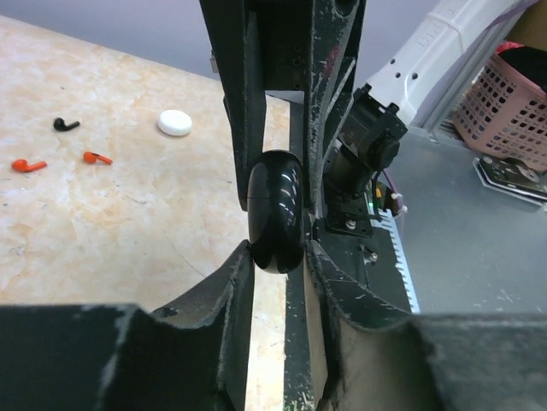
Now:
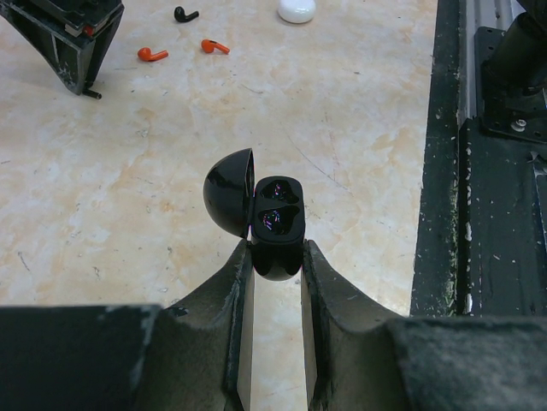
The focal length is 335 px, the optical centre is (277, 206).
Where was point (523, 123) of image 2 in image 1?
[353, 223]
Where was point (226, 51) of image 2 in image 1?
[108, 162]
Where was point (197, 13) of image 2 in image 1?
[77, 123]
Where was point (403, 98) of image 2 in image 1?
hidden
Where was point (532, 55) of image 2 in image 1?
[353, 173]
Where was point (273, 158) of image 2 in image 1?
[158, 267]
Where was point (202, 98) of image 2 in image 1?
[85, 210]
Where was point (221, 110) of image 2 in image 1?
[105, 221]
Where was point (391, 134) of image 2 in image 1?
hidden
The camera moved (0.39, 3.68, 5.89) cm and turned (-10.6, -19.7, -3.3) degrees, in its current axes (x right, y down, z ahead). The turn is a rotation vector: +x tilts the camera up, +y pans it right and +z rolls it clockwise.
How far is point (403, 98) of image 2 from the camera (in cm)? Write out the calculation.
Match in image 1: hidden, so can't triangulate
Depth by eye ≈ 37.0 cm
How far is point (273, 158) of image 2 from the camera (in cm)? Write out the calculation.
Match in image 1: (158, 267)
Lens distortion: small
With the camera's turn undone = (158, 267) rotated by (10.6, 19.7, 3.3) degrees = (278, 199)
Disparity in y = 199 − 158 = 41 px
Pixels from centre = 199 − 206 = -7 px
Depth = (focal length × move down − pixels from centre × move ahead) ÷ disparity = (335 × 3.68 − (-7) × 5.89) ÷ 41 = (1232.8 − (-41.23)) ÷ 41 = 1274.03 ÷ 41 = 31.1 cm
